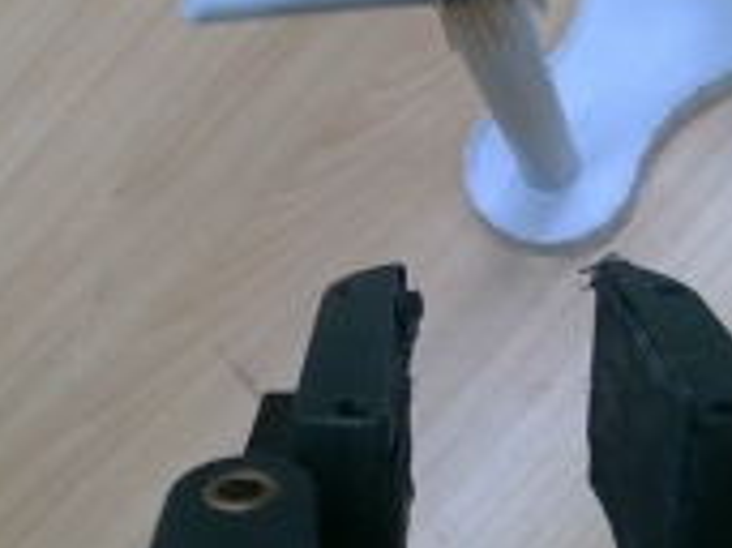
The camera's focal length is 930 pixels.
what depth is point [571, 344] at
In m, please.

Roughly 0.306m.

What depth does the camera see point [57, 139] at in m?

Roughly 0.395m.

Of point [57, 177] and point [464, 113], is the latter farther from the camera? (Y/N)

N.

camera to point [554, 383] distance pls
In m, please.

Roughly 0.306m.

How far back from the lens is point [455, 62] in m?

Roughly 0.344m.

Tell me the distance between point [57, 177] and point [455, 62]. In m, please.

Roughly 0.171m.

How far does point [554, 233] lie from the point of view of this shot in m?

Roughly 0.304m.

